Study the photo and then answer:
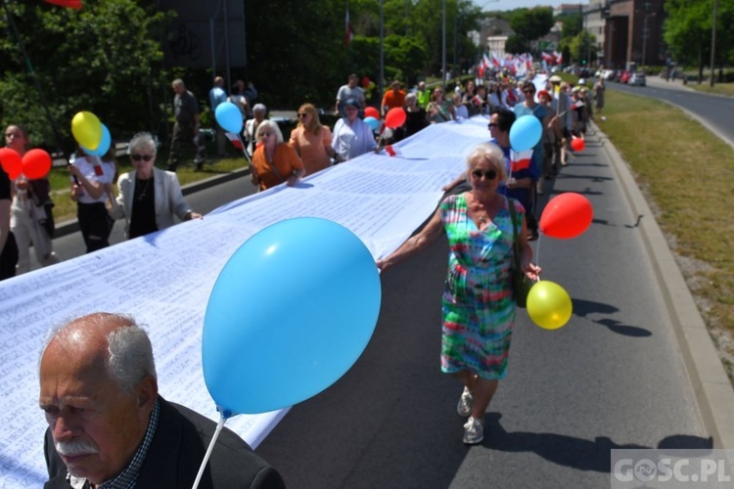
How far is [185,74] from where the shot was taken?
2591cm

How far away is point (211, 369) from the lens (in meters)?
2.24

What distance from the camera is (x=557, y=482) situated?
423 cm

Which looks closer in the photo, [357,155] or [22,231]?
[22,231]

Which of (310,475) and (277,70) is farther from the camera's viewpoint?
(277,70)

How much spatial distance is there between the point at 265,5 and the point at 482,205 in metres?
25.8

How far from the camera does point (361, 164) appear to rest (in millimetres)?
9672

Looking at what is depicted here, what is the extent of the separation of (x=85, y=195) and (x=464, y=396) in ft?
12.8

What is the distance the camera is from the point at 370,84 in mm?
35969

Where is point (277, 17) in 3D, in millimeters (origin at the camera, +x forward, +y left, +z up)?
(28141, 3277, 8326)

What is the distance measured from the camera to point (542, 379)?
5551mm

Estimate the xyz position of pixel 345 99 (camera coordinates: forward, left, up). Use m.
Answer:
(19.97, 0.55, 3.77)

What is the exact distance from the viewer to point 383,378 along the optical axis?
561cm

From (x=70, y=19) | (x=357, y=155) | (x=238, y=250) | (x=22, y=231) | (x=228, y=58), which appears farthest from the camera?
(x=228, y=58)

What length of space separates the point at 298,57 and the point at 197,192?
48.3 ft

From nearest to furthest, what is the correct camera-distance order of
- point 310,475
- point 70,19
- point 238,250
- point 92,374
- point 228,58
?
point 92,374 → point 238,250 → point 310,475 → point 70,19 → point 228,58

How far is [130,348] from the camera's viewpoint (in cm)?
194

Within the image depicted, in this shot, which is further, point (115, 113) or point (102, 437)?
point (115, 113)

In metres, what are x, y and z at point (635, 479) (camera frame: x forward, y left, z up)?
(4.29, -1.50, -1.31)

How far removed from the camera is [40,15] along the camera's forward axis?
56.1 ft

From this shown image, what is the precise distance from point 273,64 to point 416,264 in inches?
826

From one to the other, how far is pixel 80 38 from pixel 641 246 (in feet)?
43.4

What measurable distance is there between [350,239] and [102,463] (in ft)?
3.37
